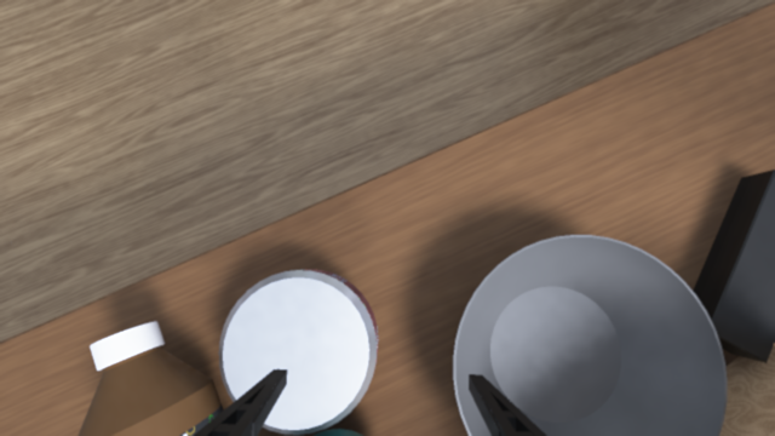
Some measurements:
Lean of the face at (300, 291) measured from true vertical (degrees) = 90
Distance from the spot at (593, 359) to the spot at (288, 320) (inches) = 7.1
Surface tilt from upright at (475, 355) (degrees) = 41
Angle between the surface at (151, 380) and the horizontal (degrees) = 56
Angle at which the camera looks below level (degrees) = 83
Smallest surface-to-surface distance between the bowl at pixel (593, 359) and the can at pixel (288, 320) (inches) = 1.6
